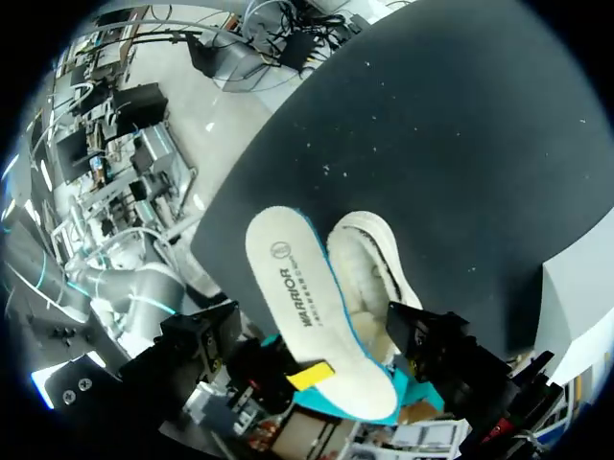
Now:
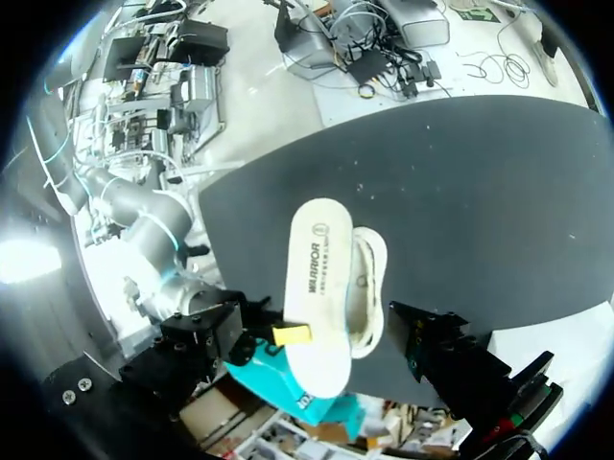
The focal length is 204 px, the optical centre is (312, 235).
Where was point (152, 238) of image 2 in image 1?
[149, 318]
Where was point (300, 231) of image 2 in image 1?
[261, 260]
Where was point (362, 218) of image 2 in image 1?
[345, 203]
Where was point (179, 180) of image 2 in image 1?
[178, 238]
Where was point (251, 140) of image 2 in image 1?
[226, 171]
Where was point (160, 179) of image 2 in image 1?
[156, 248]
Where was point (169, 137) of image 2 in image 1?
[152, 203]
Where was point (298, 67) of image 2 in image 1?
[232, 83]
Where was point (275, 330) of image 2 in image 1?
[290, 377]
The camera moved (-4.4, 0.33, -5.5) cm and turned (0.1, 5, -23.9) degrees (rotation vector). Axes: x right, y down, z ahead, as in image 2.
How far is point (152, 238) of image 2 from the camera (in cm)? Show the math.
Match in image 1: (149, 318)
Lens distortion: too large to triangulate
Depth by eye ≈ 24.8 cm
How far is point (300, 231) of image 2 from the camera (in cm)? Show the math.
Match in image 1: (261, 260)
Lens distortion: small
Corrected for the turn = (261, 260) rotated by (-0.1, -5, 23.9) degrees = (236, 234)
Disparity in x = 236 − 300 = -64 px
Pixels from centre = 236 − 312 = -76 px
Depth = (focal length × move right − pixels from centre × move ahead) ÷ disparity = (204 × (-4.4) − (-76) × (-5.5)) ÷ (-64) = (-897.6 − 418) ÷ (-64) = -1315.6 ÷ (-64) = 20.6 cm
